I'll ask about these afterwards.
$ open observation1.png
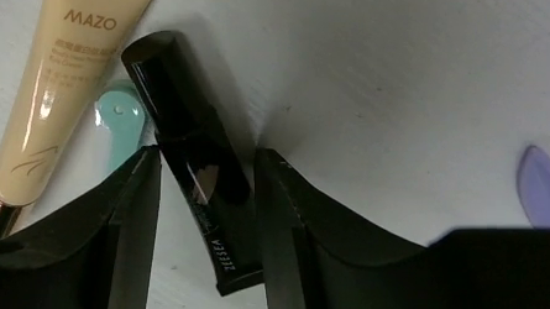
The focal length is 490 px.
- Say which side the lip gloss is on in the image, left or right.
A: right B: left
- B
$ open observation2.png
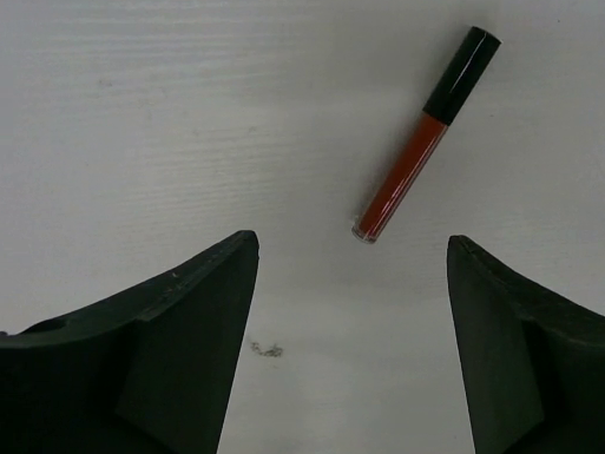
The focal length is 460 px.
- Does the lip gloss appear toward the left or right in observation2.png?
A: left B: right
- B
